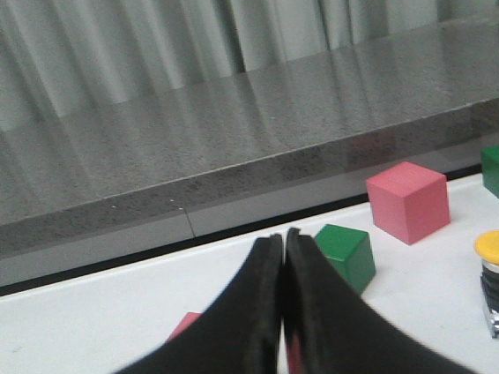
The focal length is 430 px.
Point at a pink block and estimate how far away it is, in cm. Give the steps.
Position in the image: (408, 198)
Edges: (402, 162), (418, 240)
Size in pixels = sqrt((418 - 402)^2 + (240 - 162)^2) = 80 px
Real size: about 8.8 cm
Depth = focal length * real size / size in pixels = 430 * 8.8 / 80 = 47.3 cm
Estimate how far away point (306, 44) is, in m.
1.12
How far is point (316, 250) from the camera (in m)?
0.10
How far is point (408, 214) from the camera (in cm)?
44.4
